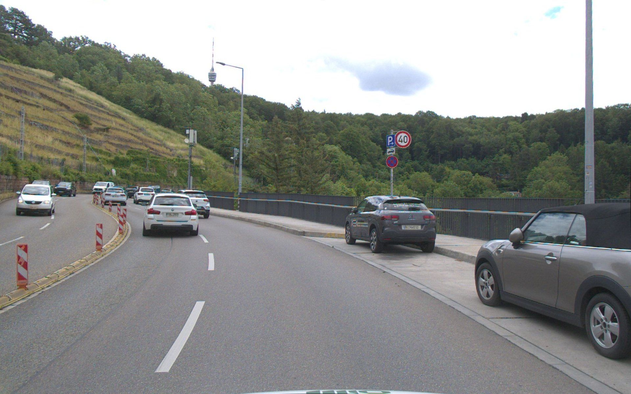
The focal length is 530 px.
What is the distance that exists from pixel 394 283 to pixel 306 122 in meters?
38.1

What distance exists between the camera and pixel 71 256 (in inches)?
495

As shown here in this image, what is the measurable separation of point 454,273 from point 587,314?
485 centimetres

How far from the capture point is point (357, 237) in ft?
54.3

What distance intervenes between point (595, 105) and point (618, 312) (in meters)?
9.31

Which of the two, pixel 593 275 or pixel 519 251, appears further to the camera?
pixel 519 251

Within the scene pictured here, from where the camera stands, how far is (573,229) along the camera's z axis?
5986 mm

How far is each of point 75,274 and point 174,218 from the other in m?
7.46

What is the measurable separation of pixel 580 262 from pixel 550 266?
51 centimetres

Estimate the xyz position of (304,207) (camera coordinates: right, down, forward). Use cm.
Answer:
(-89, 68, 2845)

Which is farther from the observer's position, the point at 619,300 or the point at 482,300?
the point at 482,300

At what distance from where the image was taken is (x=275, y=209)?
32552mm

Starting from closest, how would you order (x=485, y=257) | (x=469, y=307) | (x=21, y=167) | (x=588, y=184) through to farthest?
(x=469, y=307), (x=485, y=257), (x=588, y=184), (x=21, y=167)

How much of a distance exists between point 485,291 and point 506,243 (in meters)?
0.84

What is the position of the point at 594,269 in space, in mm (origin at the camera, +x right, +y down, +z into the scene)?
(2768, 732, 5362)

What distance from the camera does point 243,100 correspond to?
39.6 m

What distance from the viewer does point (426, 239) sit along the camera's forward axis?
14224 millimetres

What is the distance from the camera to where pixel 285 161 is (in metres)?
54.9

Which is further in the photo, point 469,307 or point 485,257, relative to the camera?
point 485,257

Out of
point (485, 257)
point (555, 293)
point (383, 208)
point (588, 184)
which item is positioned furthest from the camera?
point (383, 208)

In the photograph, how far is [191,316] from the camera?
659 centimetres

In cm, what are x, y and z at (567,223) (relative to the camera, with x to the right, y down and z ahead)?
(284, 32, 610)

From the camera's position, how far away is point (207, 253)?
1340 centimetres
